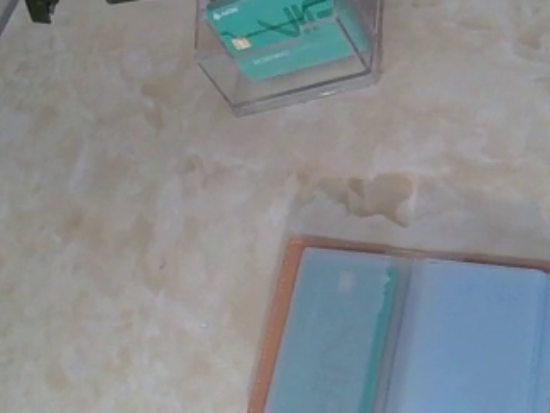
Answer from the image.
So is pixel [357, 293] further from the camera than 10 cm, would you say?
Yes
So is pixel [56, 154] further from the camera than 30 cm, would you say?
Yes
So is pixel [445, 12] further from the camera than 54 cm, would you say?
No
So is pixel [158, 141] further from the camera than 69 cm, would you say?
No
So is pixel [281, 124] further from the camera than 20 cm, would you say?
Yes
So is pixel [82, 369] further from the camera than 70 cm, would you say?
No
